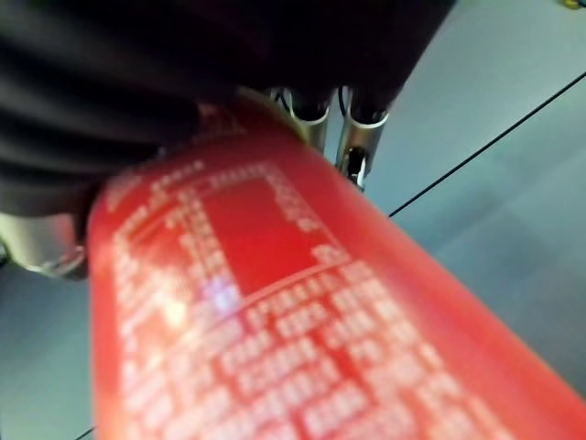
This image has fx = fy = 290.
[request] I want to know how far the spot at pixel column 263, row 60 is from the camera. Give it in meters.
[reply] Roughly 0.063m from the viewpoint.
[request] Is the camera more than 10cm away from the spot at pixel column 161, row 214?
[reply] no
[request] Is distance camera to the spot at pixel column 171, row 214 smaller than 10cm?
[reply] yes
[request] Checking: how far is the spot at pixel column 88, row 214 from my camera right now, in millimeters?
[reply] I'd estimate 73mm.
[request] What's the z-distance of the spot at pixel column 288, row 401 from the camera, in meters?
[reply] About 0.042m from the camera.
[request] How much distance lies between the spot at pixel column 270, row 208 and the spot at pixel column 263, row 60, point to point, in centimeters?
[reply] About 3.2cm apart.
